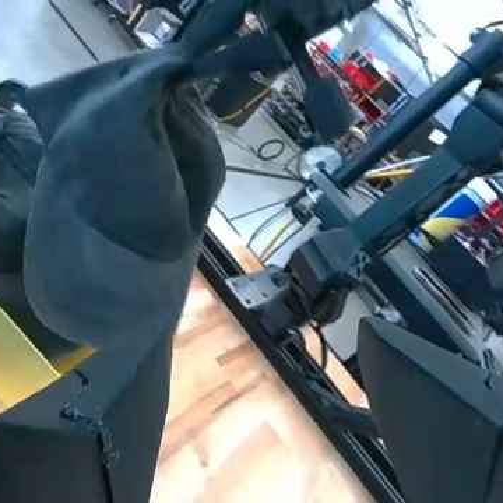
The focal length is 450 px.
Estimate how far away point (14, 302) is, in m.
0.327
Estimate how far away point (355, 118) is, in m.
0.296
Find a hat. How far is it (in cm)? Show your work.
Location: (132, 173)
Edges: (32, 197), (215, 196)
Span in pixels = √((215 − 32)² + (197 − 196)²) = 183 px
True span ≈ 12.5 cm
Depth = focal length × true span / span in pixels = 450 × 12.5 / 183 = 30.7 cm
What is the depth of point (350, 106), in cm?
29.3
